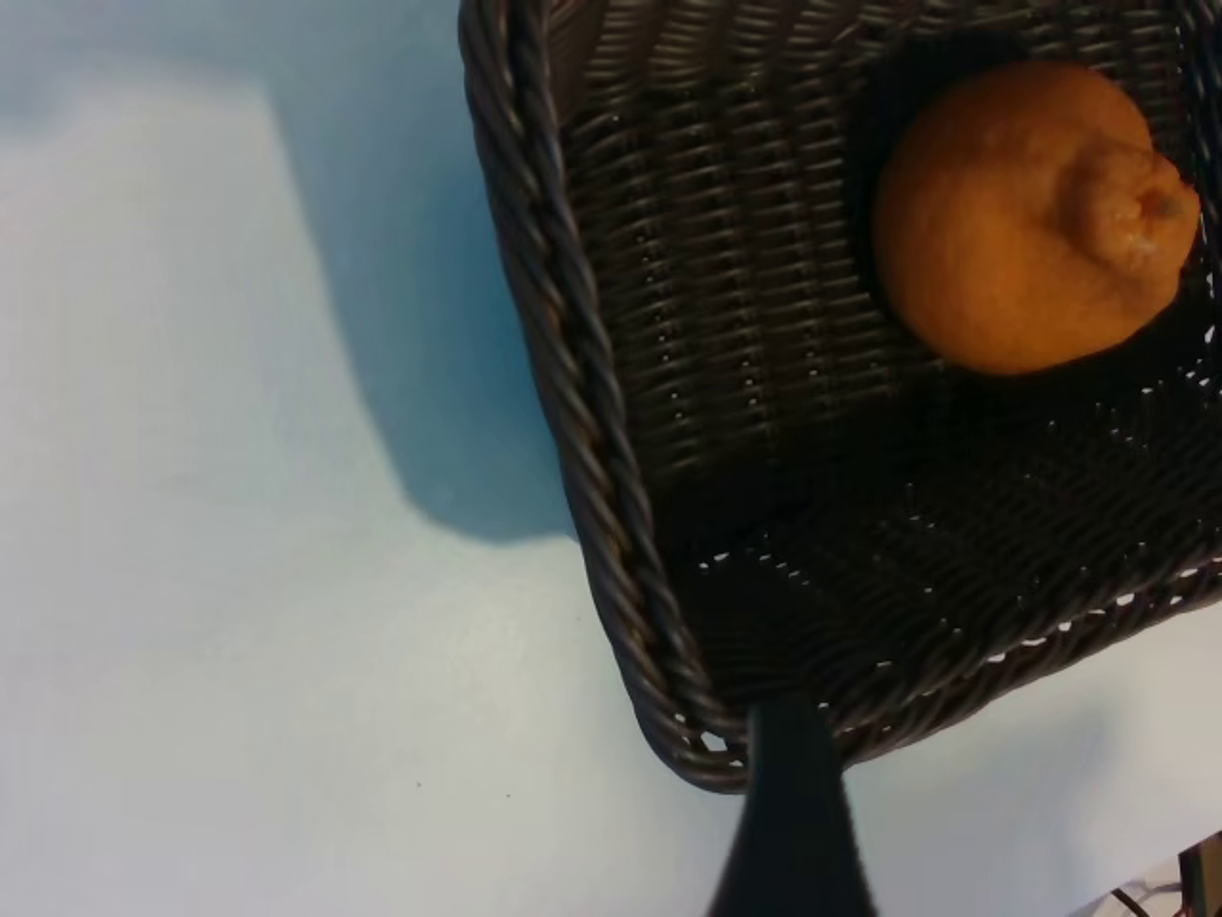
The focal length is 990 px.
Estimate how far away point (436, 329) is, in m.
0.29
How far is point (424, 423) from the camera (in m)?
0.30
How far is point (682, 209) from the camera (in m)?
0.30
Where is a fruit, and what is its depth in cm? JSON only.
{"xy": [1037, 228], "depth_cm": 27.7}
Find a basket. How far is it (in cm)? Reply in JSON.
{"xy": [863, 526], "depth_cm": 31.9}
